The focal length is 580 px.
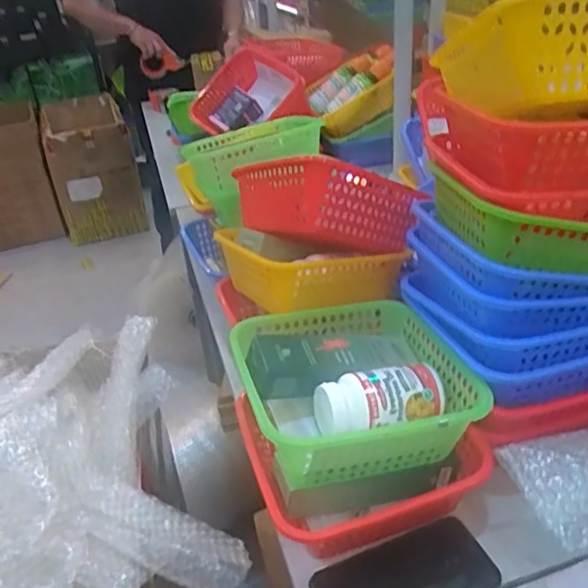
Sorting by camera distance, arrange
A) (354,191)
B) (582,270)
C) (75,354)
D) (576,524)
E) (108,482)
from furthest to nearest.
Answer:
(75,354) > (354,191) > (108,482) > (582,270) > (576,524)

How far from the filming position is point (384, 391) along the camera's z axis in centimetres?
58.5

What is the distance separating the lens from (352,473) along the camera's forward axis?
0.547 m

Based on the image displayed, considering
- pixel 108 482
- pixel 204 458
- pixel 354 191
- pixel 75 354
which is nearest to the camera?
pixel 108 482

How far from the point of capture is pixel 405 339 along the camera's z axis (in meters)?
0.694

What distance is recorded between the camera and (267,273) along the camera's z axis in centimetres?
72.1

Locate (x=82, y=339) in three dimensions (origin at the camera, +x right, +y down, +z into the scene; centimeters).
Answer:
(-29.9, 6.4, 82.5)

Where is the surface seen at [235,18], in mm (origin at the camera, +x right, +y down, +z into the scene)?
(-209, -992, 2100)

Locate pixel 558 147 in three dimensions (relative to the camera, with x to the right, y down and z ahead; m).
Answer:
(0.230, -0.128, 0.509)

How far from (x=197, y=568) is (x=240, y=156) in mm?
575

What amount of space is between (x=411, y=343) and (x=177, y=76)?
1919 mm

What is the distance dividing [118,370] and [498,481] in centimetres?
48.9

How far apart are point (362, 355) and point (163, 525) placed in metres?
0.273

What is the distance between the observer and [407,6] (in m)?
1.155

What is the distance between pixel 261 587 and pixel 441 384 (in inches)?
36.07

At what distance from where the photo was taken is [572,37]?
487 millimetres

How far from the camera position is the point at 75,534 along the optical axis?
519 millimetres

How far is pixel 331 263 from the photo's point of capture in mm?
724

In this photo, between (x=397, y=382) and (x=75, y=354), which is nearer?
(x=397, y=382)

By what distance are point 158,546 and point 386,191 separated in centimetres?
48.6

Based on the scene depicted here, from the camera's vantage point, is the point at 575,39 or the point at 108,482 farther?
the point at 108,482

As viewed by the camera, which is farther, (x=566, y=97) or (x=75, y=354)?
(x=75, y=354)

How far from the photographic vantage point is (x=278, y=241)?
79.6 centimetres
